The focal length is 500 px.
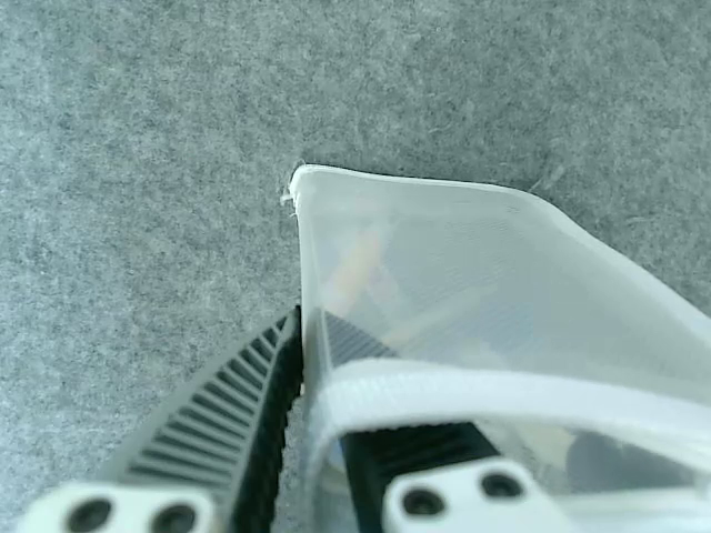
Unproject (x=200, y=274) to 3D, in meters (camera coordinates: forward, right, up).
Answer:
(0.265, -0.081, -0.002)

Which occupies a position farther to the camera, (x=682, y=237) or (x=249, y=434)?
(x=682, y=237)

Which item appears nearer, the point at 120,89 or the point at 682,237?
the point at 120,89

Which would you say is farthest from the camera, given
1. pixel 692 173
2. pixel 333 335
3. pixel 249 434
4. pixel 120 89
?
pixel 692 173

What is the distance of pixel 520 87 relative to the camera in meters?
0.283

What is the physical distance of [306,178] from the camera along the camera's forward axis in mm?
268

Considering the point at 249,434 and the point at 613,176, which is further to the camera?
the point at 613,176

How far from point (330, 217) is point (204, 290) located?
7.7 centimetres

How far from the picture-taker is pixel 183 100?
0.844 feet

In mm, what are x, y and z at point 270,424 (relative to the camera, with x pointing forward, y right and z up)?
(99, -17, -30)

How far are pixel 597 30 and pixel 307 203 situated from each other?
7.64 inches

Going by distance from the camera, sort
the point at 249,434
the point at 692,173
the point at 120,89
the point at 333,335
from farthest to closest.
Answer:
the point at 692,173
the point at 120,89
the point at 333,335
the point at 249,434

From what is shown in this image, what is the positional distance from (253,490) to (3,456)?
0.242 metres

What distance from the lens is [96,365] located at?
26.0 cm

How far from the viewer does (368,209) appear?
266 millimetres

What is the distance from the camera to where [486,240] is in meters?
0.268

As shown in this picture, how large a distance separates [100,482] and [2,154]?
9.26 inches

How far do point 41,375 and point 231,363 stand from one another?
201 mm

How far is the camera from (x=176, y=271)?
0.263m

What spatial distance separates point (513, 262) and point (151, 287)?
0.618 ft

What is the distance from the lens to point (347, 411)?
93 millimetres

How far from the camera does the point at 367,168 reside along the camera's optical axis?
0.895 feet

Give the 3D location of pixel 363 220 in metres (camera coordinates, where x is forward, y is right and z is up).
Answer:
(0.264, 0.005, 0.027)
